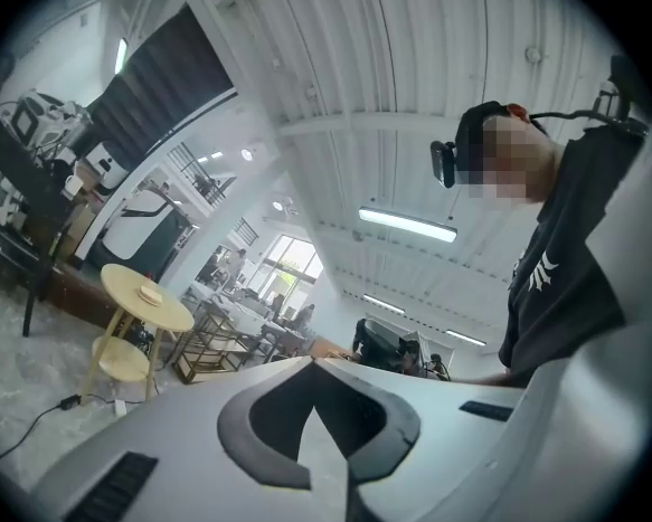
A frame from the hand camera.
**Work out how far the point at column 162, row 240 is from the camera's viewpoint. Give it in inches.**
50.8 inches.

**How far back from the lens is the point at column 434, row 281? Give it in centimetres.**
Looks like 288.8 centimetres.

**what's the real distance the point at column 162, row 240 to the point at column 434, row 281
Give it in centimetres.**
It's about 407.0 centimetres.

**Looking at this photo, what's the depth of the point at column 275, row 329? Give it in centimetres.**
I'd estimate 254.5 centimetres.

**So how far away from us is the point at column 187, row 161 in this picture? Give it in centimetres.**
About 453.6 centimetres from the camera.

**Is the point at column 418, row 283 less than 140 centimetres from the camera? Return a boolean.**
False

